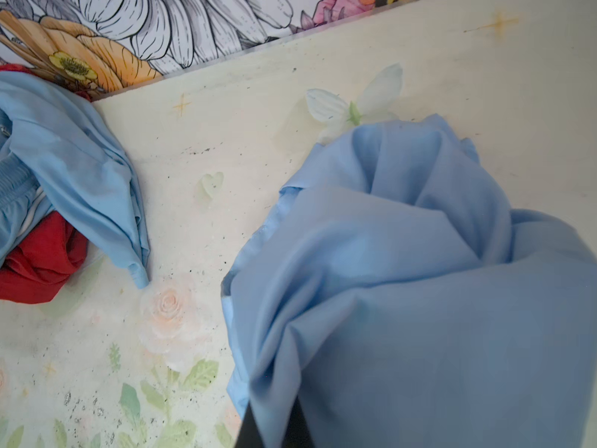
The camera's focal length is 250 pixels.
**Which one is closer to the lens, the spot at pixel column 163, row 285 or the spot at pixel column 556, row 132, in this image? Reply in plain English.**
That would be the spot at pixel column 556, row 132.

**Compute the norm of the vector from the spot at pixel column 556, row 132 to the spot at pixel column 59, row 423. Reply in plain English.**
Around 662mm.

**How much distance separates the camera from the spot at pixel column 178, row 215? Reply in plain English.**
Depth: 327mm.

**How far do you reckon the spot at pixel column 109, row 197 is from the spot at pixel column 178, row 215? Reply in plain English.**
97mm

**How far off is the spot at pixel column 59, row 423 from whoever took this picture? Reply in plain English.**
That's 315mm.

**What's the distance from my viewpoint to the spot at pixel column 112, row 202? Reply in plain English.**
Somewhere near 315mm.

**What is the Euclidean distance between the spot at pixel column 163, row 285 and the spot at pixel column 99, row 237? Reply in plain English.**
Approximately 103mm.

